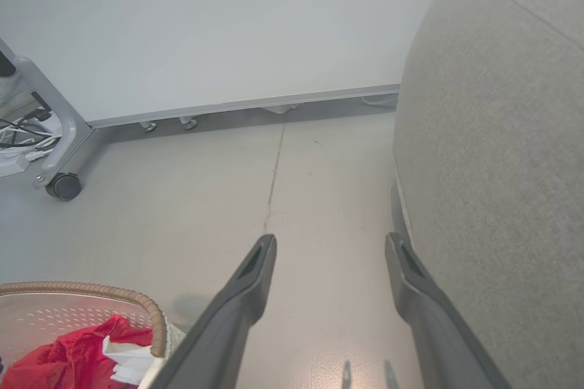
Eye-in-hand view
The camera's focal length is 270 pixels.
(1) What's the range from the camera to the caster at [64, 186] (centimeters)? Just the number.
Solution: 53.8
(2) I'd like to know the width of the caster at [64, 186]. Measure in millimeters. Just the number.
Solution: 60
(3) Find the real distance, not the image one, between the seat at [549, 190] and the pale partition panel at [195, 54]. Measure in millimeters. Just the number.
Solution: 581
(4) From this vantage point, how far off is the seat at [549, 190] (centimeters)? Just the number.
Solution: 10.0
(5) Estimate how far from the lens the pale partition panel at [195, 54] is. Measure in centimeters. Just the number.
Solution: 49.8
